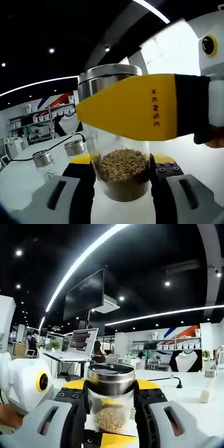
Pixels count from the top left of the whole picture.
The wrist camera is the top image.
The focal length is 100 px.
Input: So how far away from us is the point at (163, 32) in this picture?
Output: 1.665 m
Input: What distance is the seasoning bottle seen at (119, 154) from the camera at?
Output: 0.073 m
Input: From this vantage point, how far off is the point at (139, 180)?
Output: 0.071 m
Input: What's the range from the camera to the point at (119, 194)?
Output: 0.071 m
